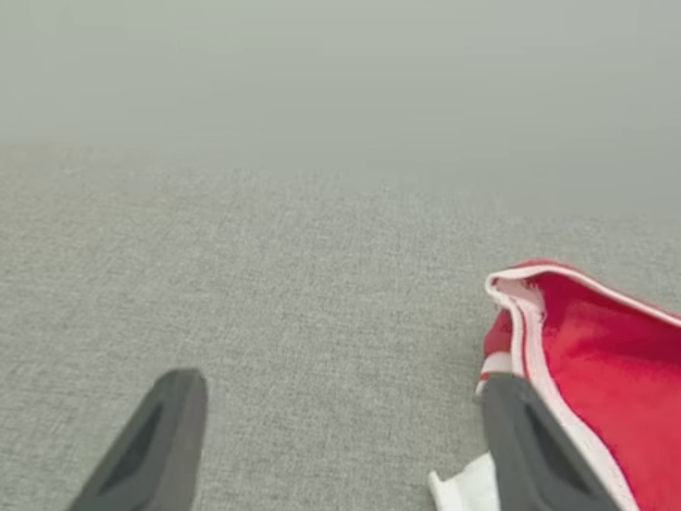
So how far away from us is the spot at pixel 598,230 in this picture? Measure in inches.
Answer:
14.7 inches.
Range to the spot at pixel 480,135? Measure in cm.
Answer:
72.5 centimeters.
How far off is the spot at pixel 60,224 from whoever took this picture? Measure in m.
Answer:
0.343 meters.
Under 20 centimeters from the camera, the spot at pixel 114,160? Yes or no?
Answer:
No.
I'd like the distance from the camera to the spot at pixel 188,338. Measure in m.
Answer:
0.262 meters.
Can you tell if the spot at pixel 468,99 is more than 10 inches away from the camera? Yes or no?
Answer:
Yes.
